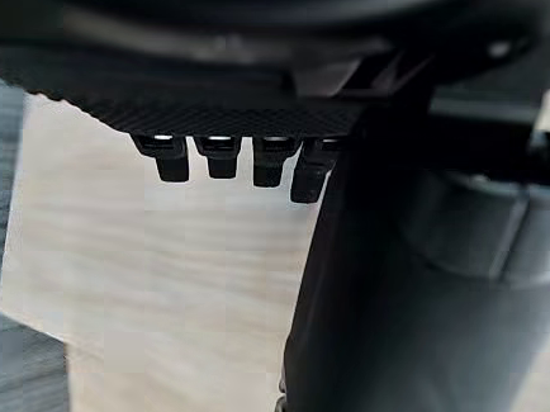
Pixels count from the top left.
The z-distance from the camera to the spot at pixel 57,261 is 0.46m.
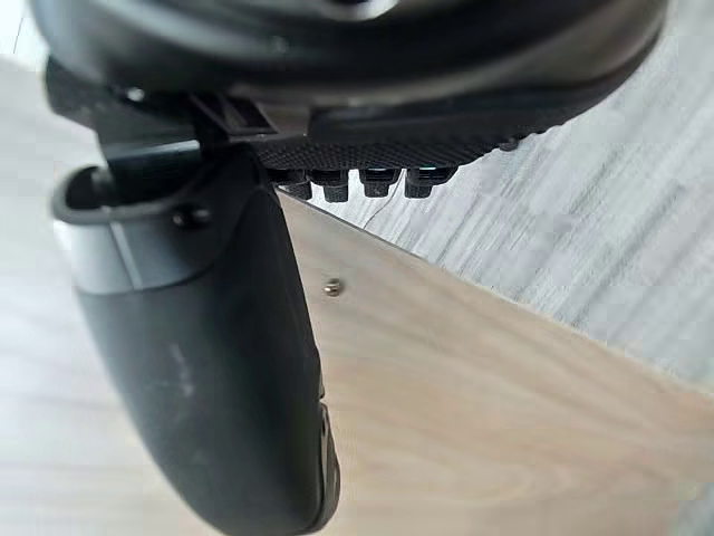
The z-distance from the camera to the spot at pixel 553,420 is 0.28m.
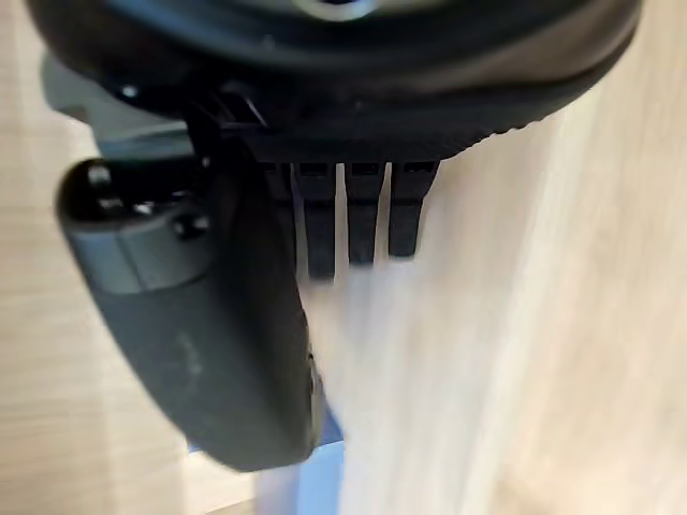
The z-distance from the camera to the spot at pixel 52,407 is 0.34m.
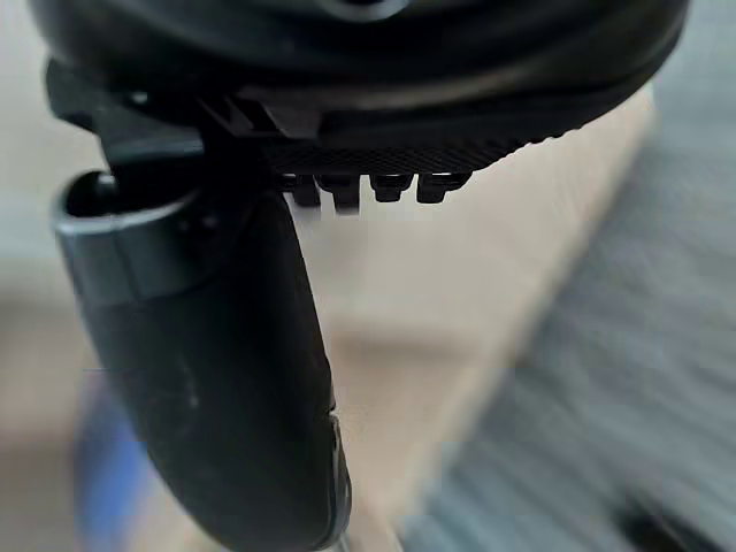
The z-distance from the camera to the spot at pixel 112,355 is 0.05m.
